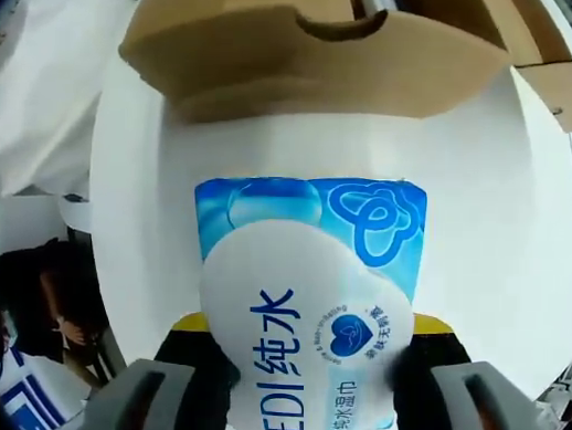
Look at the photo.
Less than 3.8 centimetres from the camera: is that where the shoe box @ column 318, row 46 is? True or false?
False

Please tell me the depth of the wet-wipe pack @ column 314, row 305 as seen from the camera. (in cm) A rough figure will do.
The wet-wipe pack @ column 314, row 305 sits about 6 centimetres away.

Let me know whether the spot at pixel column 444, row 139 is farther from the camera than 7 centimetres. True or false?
True

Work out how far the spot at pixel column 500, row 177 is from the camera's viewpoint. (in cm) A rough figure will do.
That's 13 centimetres.

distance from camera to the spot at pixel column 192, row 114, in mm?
I'd estimate 124 millimetres.

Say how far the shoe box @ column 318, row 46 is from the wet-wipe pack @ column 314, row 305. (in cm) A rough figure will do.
~9 centimetres

